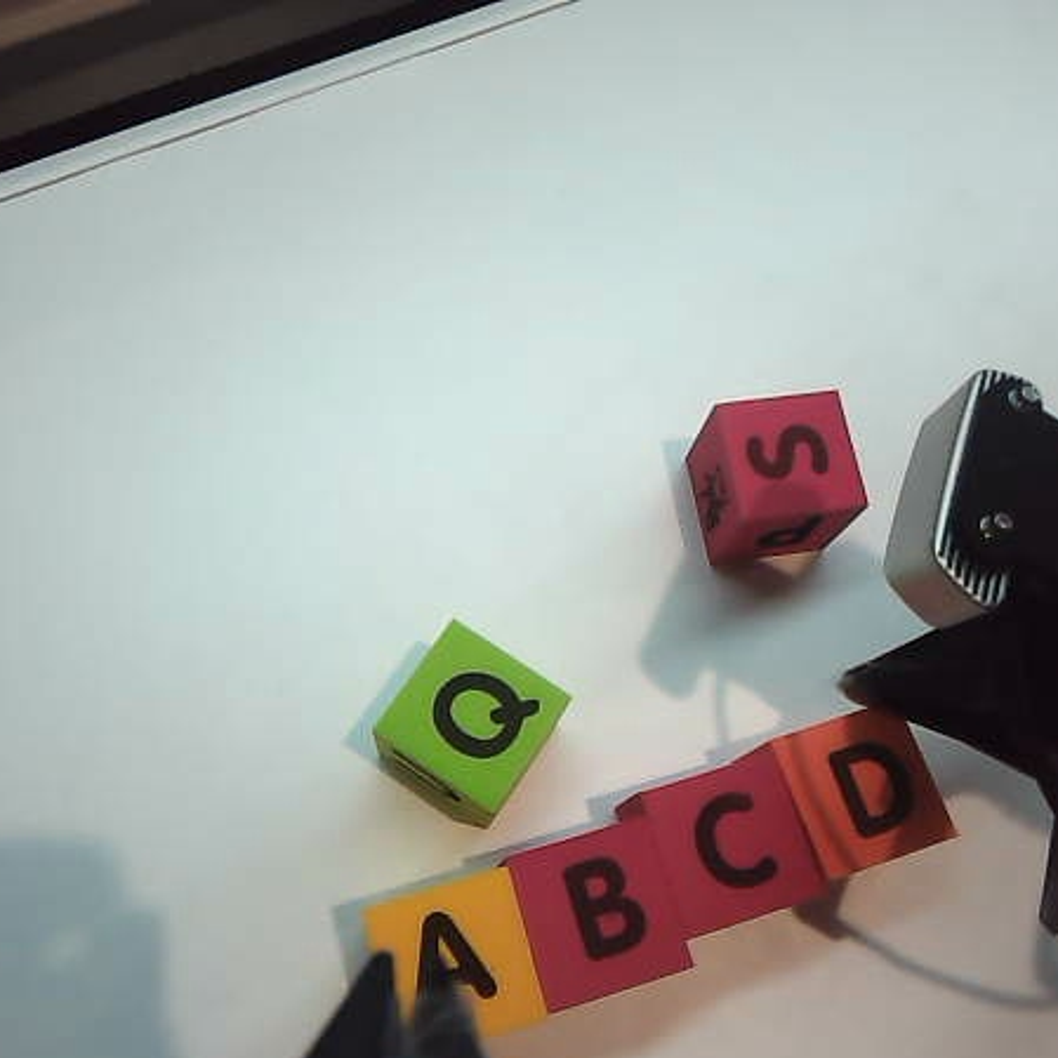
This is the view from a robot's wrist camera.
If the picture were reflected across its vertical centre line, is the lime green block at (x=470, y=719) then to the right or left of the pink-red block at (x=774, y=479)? right
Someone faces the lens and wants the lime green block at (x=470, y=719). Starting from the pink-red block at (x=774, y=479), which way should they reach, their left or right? right
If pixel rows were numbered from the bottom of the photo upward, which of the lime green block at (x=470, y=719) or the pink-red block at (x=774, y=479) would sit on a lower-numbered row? the lime green block
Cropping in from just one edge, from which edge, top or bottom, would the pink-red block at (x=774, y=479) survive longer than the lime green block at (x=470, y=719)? bottom
